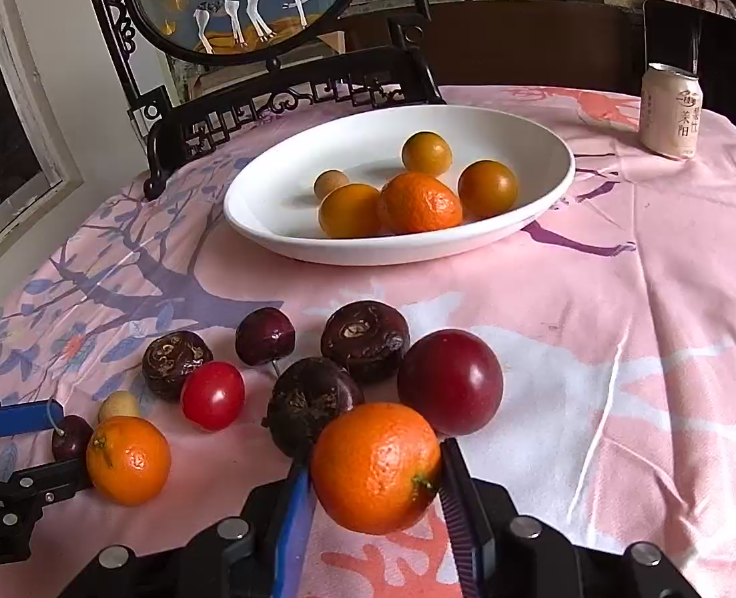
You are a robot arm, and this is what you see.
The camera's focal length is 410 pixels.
Operator: how far is the surface at column 269, row 255 from the orange mandarin seen at column 376, row 468 in real life
Answer in metres. Answer in JSON.
Robot: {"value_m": 0.205}
Operator: Need to know if the red plum seen at column 450, row 382 is further from the camera than the surface at column 568, row 39. Answer in JSON.
Robot: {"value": false}
Operator: How far is the surface at column 325, row 542 away from the red plum seen at column 450, row 382, in metres? Answer in JSON.
Robot: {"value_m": 0.073}
Operator: What distance is the orange mandarin seen at column 376, row 468 from the camera at, in metres? Answer in JSON.
Robot: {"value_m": 0.096}
Operator: Give the depth of the surface at column 676, row 346 relative to the camera. Answer in metres. Answer in JSON.
Robot: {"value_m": 0.152}
